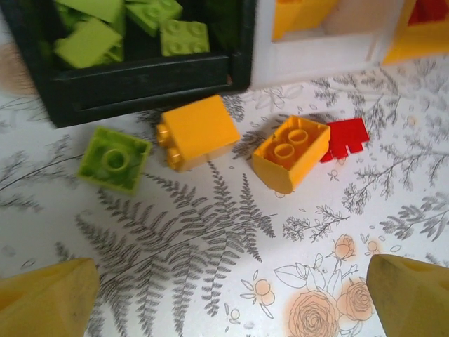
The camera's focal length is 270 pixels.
If a hook dragged the black bin at (140,88) horizontally until it lined up with the picture's centre, would it move right or left? Right.
After spinning the image half a turn, is the green brick at (114,159) on the right-hand side? Yes.
Asked which side of the tipped yellow brick at (196,132) the green brick at (114,159) is on, which answer would be a lie, right or left? Right.
Which half, bottom or top, does the black bin at (140,88) occupy after the frame is given a three-quarter turn clockwise? Bottom.
If you cut out the upright yellow brick at (291,153) and the tipped yellow brick at (196,132) and pasted them in a row keeping their left-to-right order, which would be leftmost, the tipped yellow brick at (196,132) or the upright yellow brick at (291,153)? The tipped yellow brick.
